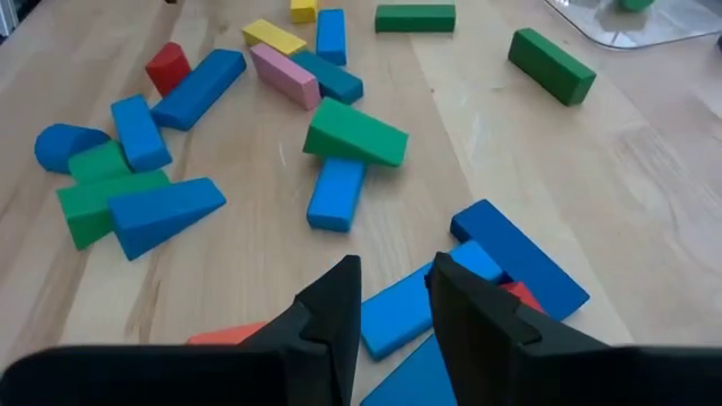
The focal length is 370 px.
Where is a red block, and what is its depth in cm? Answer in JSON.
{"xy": [166, 68], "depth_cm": 28.7}
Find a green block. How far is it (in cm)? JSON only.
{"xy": [562, 74], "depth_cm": 26.5}
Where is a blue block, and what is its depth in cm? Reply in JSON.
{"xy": [182, 107], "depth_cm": 27.3}
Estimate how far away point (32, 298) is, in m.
0.202
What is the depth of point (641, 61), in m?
0.298
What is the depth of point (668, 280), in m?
0.186
